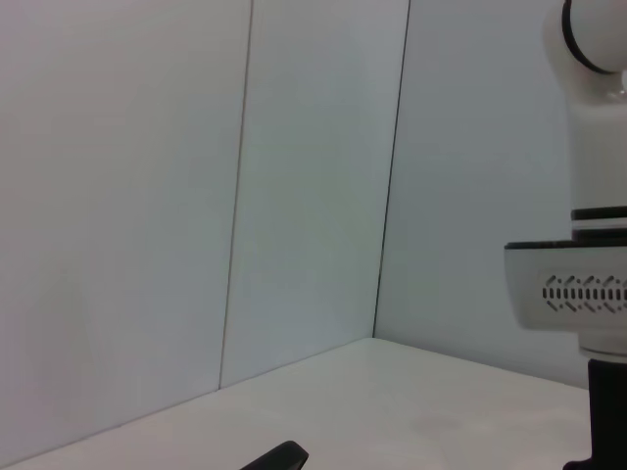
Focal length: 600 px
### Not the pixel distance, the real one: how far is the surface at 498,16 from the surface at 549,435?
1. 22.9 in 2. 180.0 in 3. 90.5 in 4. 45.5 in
1

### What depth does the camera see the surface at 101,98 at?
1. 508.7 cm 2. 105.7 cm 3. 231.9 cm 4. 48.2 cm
4

